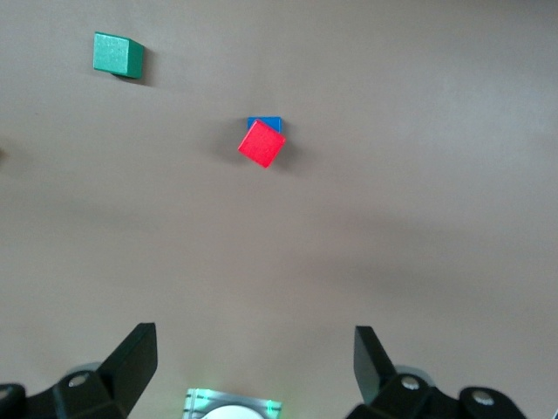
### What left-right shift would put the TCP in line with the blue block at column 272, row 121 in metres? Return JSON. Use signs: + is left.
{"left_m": -0.001}

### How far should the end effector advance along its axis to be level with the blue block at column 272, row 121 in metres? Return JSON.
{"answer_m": 0.353}

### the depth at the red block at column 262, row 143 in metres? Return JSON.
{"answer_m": 0.453}

